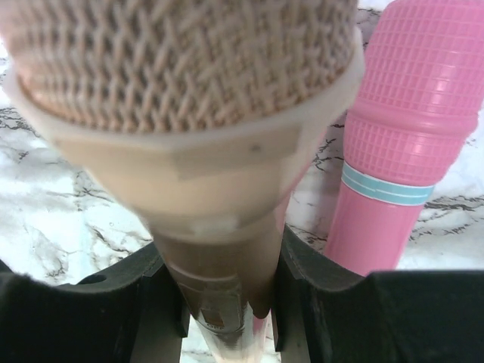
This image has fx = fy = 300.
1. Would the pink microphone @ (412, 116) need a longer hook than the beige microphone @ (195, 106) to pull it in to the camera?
Yes
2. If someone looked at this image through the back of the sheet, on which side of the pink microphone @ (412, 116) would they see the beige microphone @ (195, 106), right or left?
Right
